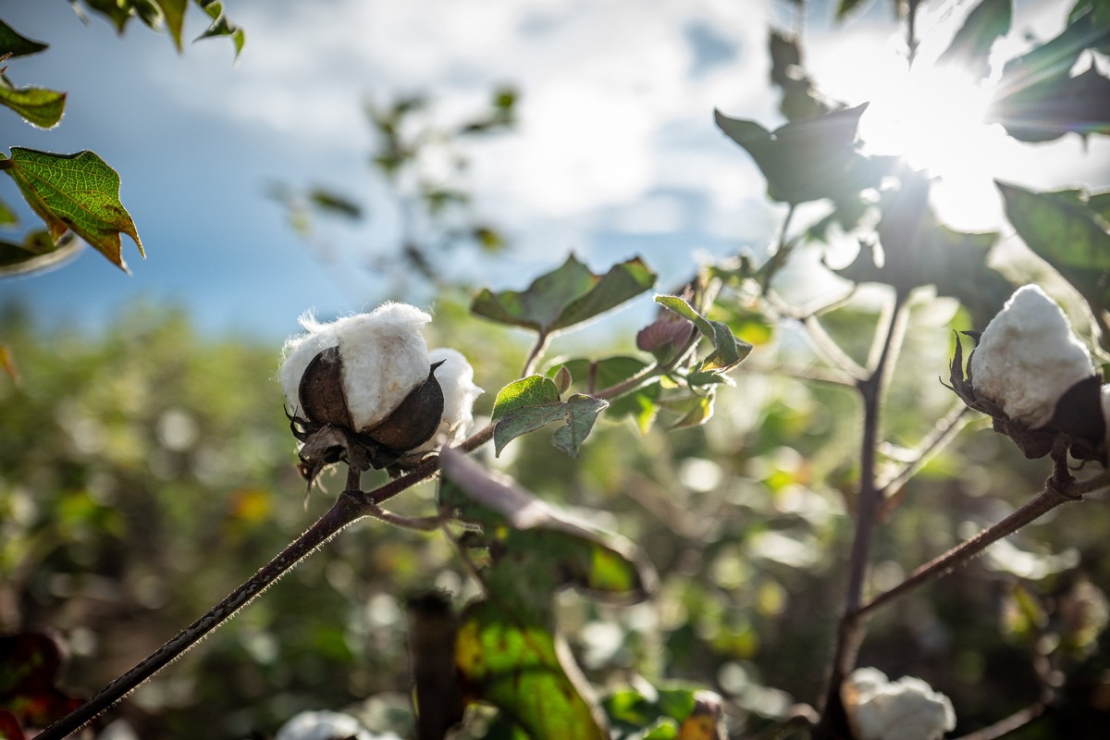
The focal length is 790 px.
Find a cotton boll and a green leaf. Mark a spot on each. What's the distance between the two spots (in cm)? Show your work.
Cotton boll: pixel (364, 360), depth ≈ 24.0 cm
Green leaf: pixel (542, 540), depth ≈ 22.6 cm
Gap in the image plane ≈ 7.5 cm
Depth gap = 24.0 - 22.6 = 1.4 cm
Distance = sqrt(gap in the image plane^2 + depth gap^2) = sqrt(7.5^2 + 1.4^2) = 7.6 cm
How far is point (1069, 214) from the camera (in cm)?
29.5
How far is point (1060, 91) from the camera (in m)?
0.281
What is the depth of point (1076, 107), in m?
0.279
